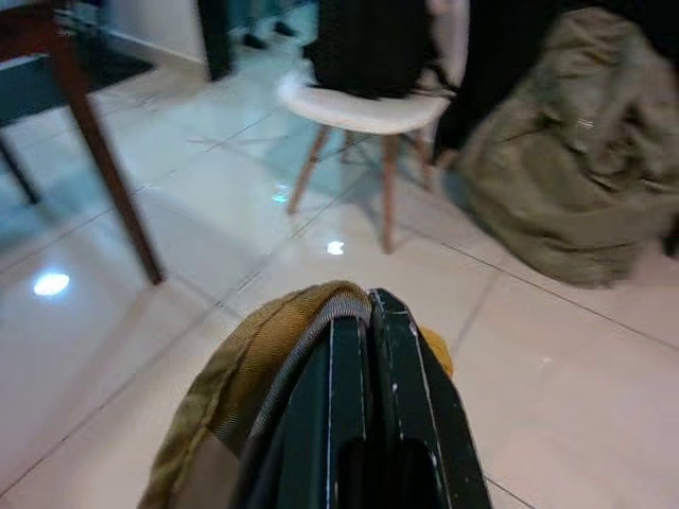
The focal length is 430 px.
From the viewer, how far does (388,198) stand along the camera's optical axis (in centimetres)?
118.2

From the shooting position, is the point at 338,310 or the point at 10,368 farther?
the point at 10,368

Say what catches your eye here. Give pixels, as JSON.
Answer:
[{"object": "hanger", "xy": [250, 367]}]

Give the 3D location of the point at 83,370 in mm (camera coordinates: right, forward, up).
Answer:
(-576, 951, -267)

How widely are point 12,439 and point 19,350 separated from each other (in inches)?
7.79

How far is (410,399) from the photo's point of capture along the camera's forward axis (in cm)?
7.0

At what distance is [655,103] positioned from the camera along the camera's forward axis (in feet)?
3.234

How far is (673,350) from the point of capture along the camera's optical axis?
1.032m

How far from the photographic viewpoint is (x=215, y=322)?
3.463ft

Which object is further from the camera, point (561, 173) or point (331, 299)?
point (561, 173)

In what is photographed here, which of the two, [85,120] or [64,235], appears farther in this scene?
[64,235]

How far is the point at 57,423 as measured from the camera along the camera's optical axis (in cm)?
88.4

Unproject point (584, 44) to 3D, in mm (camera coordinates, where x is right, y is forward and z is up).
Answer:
(596, 1042, 509)

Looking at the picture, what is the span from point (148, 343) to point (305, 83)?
2.441ft

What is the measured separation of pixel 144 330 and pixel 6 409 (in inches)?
11.79

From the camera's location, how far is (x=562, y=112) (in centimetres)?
103.4

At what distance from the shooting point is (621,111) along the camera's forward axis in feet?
3.109

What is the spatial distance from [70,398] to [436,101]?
106.7cm
